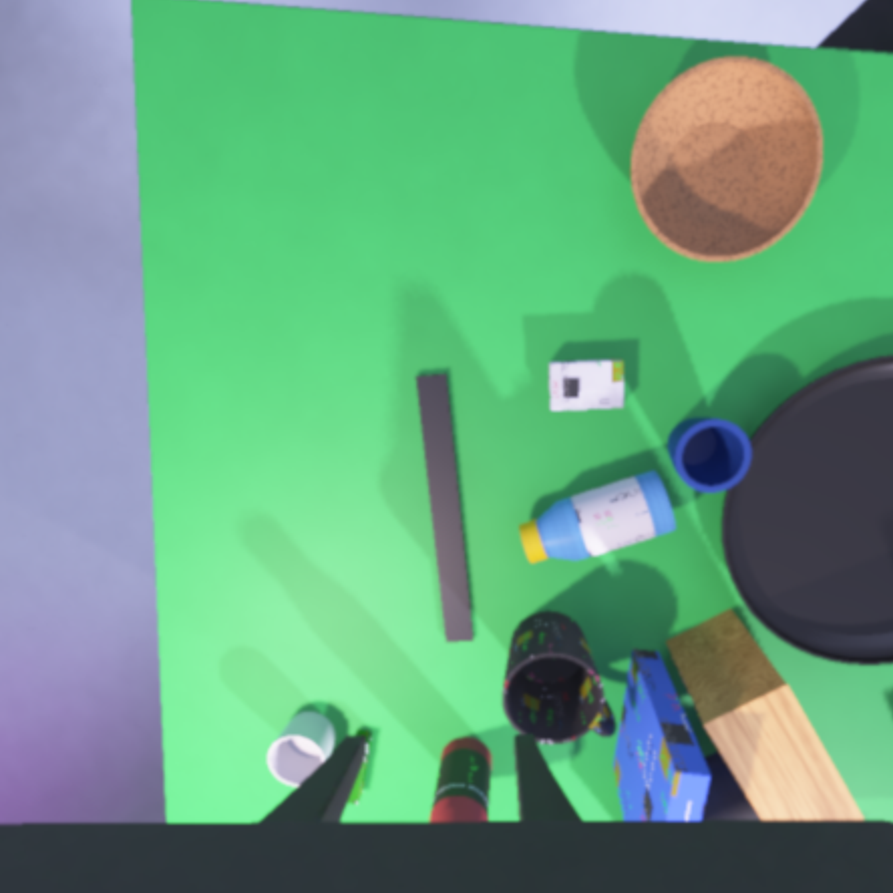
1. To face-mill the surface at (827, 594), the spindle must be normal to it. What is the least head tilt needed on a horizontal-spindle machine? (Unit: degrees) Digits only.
90
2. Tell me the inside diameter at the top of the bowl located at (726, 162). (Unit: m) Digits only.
0.11
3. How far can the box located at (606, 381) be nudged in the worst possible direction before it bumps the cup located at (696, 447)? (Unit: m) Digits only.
0.04
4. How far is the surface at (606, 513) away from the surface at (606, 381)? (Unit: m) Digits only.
0.09
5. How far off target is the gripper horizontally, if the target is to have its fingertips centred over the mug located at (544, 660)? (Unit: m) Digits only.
0.18
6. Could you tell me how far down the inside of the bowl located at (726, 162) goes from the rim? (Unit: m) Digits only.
0.03
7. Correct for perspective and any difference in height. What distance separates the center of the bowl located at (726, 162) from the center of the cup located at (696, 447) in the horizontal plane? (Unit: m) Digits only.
0.18
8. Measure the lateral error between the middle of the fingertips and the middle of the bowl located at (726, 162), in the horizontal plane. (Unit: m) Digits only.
0.22
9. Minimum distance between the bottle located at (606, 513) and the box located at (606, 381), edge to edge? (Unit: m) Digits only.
0.05
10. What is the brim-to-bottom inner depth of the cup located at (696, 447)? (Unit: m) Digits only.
0.04
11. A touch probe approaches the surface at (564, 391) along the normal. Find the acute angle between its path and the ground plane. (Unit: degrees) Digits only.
90
